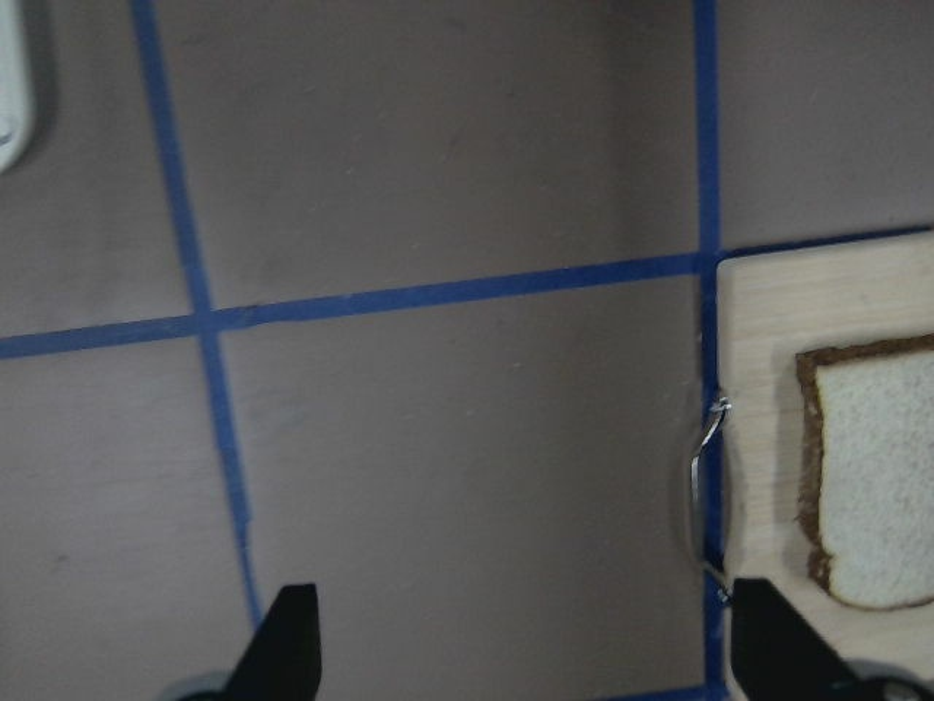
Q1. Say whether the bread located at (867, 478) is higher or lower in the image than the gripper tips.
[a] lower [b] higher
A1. b

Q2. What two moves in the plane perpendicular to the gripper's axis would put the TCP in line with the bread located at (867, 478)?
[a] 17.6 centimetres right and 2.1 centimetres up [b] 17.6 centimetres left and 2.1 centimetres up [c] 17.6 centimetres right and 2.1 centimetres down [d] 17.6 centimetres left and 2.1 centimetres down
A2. c

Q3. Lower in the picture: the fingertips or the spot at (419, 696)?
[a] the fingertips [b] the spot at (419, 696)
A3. b

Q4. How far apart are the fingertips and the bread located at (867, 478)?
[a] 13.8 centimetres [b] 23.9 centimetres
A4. b

